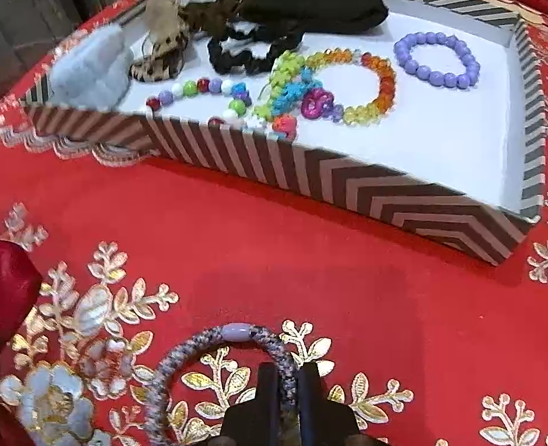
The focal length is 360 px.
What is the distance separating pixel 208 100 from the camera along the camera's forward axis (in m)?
0.219

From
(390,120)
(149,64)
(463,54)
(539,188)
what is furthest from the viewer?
(149,64)

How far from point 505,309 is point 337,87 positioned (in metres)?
0.156

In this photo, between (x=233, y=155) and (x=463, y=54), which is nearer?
(x=233, y=155)

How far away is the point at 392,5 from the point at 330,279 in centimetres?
25.9

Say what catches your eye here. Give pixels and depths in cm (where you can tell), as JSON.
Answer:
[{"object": "purple bead bracelet", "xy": [437, 52]}, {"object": "striped tray", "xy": [334, 183], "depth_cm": 14.6}, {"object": "leopard clip", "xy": [159, 58], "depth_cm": 23.9}, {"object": "grey-lilac braided hair tie", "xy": [182, 370]}, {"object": "black scrunchie", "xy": [252, 45]}, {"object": "rainbow bead bracelet", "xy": [358, 87]}]

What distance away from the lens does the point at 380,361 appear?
12.3cm

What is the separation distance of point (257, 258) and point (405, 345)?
0.234ft

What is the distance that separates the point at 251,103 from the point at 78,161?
12.1 centimetres

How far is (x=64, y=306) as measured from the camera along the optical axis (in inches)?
6.17

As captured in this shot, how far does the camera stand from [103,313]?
151 millimetres

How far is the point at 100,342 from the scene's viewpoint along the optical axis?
0.143 meters

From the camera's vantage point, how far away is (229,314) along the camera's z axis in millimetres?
142

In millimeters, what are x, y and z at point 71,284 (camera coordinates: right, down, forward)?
(-105, 28, 163)

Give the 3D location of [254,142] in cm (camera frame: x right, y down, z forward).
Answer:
(-0.8, -3.3, 14.6)

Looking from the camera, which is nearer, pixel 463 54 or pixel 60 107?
pixel 60 107

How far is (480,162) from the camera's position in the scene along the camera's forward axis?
0.544 feet

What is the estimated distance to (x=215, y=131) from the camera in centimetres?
15.2
